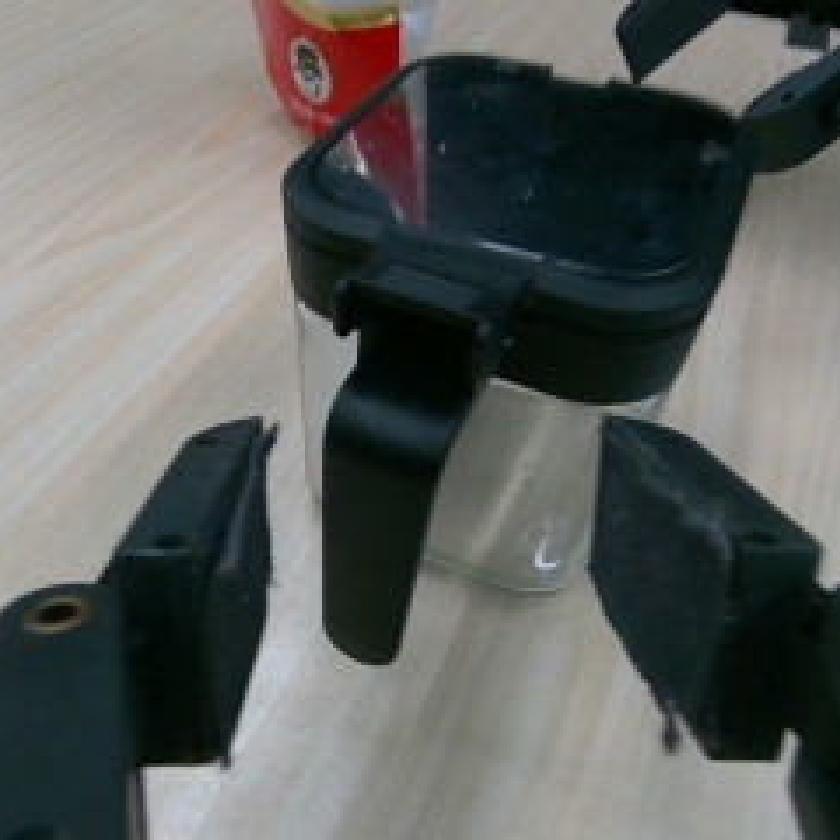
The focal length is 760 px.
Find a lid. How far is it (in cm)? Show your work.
Location: (582, 180)
Edge pixels: (326, 135), (730, 236)
Size in pixels = √((730 - 326)² + (236 - 135)²) = 416 px
Physical size ≈ 7.1 cm
Depth = focal length · physical size / size in pixels = 760 · 7.1 / 416 = 13.0 cm
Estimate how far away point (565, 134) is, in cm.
13.7
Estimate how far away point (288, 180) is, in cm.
12.9
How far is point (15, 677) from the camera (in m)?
0.061
